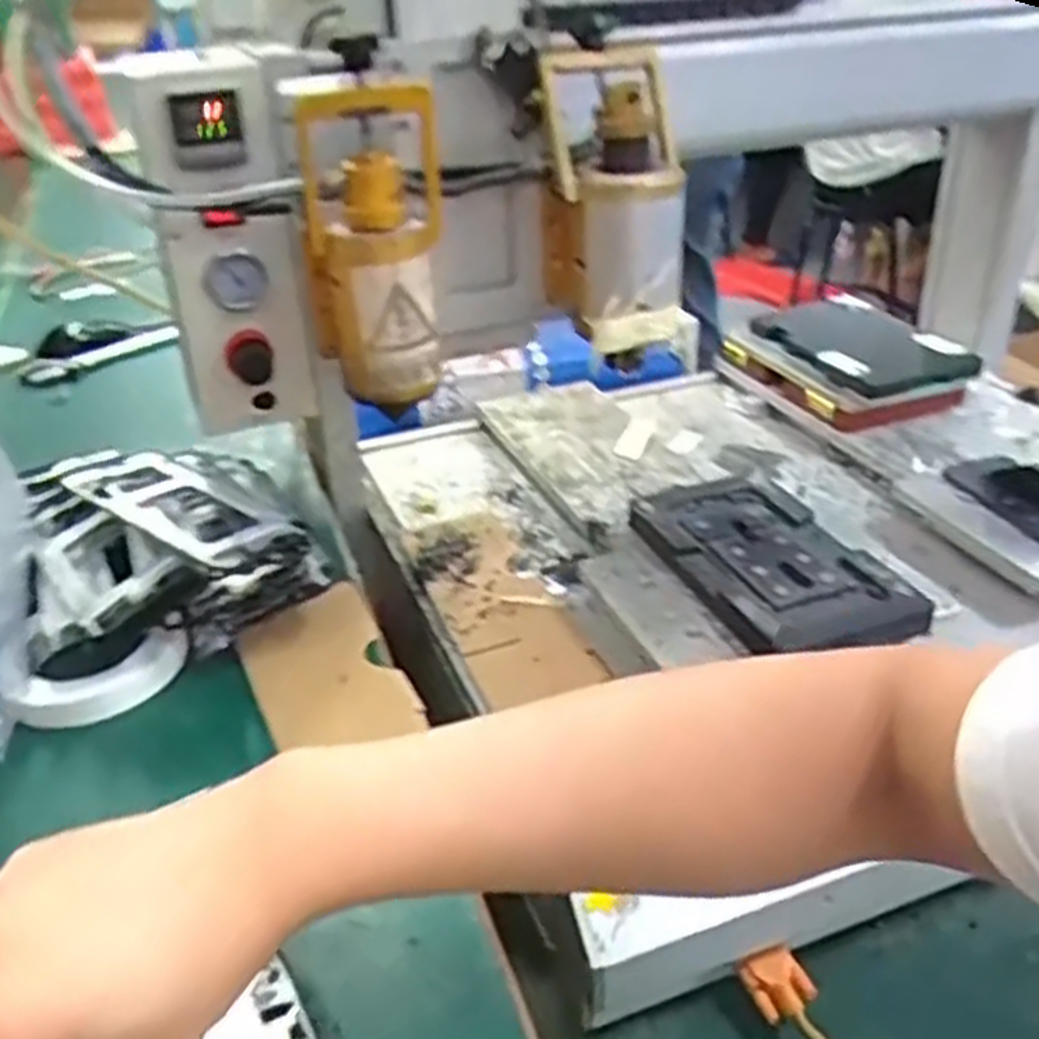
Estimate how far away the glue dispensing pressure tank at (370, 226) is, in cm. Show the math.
Edge pixels: (353, 74), (397, 409)
Actual size ≈ 20.6 cm
Size in pixels = √((397 − 353)² + (409 − 74)²) = 338 px
Focal length ≈ 1020 px
Depth = focal length × actual size ÷ size in pixels = 1020 × 20.6 ÷ 338 = 62.2 cm
